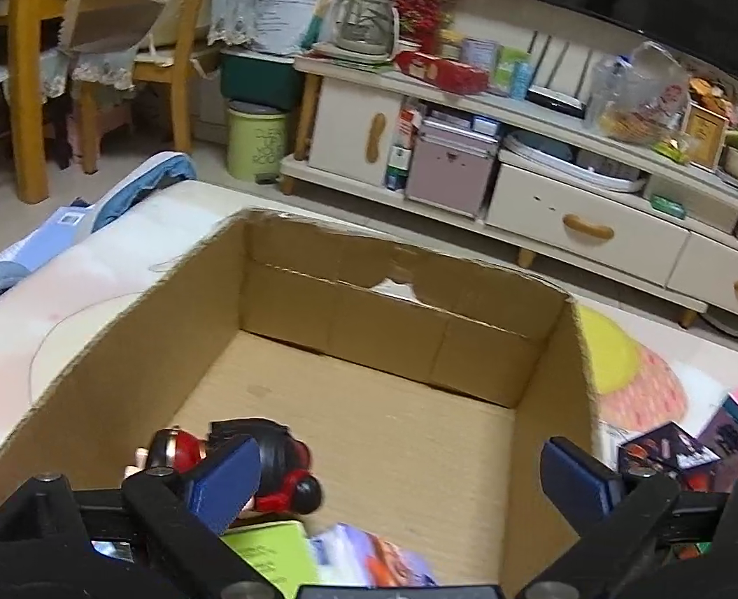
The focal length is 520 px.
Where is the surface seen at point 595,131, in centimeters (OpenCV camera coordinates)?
(56.3, -43.0, 119.1)

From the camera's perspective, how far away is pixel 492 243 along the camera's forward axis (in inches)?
57.82

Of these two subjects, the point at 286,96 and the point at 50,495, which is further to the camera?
the point at 286,96

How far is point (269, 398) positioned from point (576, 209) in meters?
1.15

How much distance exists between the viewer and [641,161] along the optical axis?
3.777ft

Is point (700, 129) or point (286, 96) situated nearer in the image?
point (700, 129)

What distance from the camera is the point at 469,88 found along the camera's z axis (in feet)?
4.05

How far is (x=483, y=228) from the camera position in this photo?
4.547 feet

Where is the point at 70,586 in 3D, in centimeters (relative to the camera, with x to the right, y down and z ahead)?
(-4.1, 3.8, 5.4)

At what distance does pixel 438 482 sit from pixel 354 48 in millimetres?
1368

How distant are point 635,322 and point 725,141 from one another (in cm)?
111.1

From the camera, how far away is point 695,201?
1162 mm

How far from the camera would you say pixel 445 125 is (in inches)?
50.64

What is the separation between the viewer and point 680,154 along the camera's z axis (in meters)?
1.16

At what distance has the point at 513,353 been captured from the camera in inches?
12.61

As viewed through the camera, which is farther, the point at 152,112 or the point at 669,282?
the point at 152,112

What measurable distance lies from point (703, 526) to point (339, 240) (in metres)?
0.26

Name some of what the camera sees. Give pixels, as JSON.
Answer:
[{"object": "dark printed box", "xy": [669, 453]}, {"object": "green carton", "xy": [271, 551]}]
